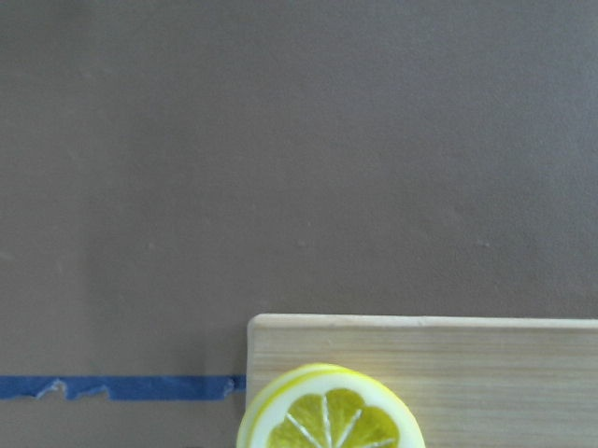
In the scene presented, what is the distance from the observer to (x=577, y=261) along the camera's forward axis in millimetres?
175

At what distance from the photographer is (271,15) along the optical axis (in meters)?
0.200

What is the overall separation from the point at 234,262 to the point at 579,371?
5.45 inches

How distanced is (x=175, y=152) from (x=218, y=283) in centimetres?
6.3

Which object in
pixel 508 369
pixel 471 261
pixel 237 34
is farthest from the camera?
pixel 237 34

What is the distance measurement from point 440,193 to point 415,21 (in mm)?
79

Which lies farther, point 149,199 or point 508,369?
point 149,199

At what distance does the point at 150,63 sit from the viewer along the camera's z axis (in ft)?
0.664

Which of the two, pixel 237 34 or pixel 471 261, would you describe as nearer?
pixel 471 261

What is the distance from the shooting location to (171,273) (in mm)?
190

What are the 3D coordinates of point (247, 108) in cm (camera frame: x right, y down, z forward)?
(-2.4, -5.2, 19.6)

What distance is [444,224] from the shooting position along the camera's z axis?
18.2 centimetres

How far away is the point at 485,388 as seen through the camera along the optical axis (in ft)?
0.516

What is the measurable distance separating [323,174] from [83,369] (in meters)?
0.135

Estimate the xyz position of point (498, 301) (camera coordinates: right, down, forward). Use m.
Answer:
(0.081, 0.032, 0.176)

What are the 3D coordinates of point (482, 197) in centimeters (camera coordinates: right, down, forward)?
(7.7, -1.1, 18.2)

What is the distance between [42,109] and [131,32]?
5.6 cm

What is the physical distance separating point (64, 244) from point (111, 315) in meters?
0.040

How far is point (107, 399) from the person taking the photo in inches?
7.29

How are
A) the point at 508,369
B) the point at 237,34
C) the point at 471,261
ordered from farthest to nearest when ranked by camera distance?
the point at 237,34, the point at 471,261, the point at 508,369

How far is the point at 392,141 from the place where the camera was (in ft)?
0.616

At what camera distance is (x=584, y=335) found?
156 millimetres
